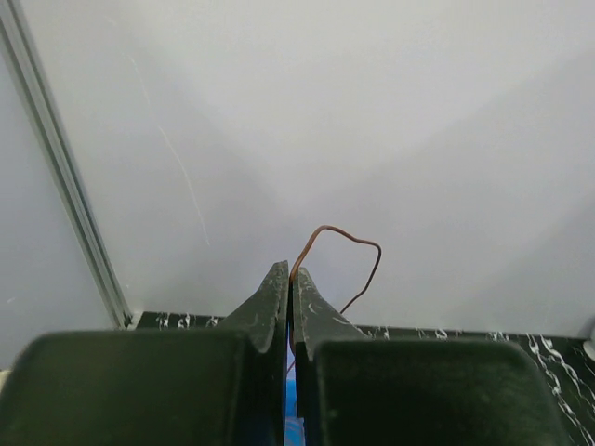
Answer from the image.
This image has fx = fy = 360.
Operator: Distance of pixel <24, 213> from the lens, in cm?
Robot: It's about 55.3 cm away.
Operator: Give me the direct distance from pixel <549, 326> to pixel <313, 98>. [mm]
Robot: About 797 mm, straight-line.
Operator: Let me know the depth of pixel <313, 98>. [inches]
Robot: Close to 21.8 in.
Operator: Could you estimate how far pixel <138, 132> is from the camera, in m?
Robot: 0.594 m or so.
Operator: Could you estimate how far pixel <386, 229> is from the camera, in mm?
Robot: 702 mm, roughly.
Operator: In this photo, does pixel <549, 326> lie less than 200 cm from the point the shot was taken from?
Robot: Yes
